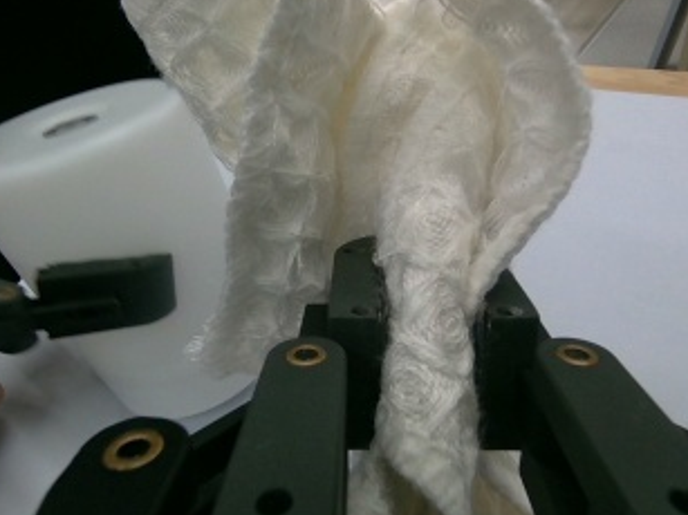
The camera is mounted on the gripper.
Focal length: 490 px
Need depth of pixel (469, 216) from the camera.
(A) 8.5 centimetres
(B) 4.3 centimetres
(A) 8.5 centimetres
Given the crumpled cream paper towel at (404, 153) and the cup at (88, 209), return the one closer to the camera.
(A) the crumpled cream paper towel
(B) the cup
(A) the crumpled cream paper towel
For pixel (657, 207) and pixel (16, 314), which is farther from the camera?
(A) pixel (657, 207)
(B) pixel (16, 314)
(A) pixel (657, 207)
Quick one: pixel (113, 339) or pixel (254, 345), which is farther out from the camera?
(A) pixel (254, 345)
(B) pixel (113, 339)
(B) pixel (113, 339)
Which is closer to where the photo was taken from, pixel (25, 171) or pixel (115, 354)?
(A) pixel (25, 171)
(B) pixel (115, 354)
(A) pixel (25, 171)
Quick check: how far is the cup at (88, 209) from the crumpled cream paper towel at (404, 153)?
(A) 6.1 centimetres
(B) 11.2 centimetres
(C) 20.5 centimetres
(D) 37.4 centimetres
(B) 11.2 centimetres
